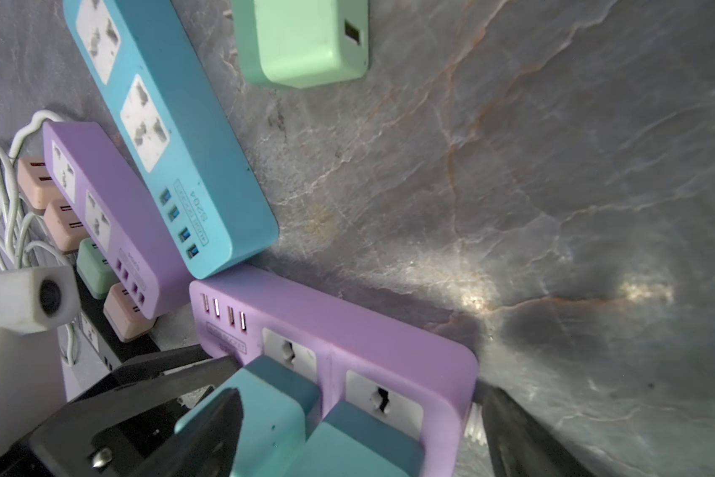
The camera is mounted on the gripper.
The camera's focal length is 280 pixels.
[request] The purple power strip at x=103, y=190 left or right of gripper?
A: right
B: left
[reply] B
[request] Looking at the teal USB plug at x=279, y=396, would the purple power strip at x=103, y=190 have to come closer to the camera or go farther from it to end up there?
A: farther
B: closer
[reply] B
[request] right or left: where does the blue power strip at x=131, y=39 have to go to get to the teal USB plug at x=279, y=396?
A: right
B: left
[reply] A
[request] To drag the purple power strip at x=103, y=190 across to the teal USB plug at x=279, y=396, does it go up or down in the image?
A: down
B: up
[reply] A
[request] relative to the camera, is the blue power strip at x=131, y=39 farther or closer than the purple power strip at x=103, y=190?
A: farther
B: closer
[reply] B
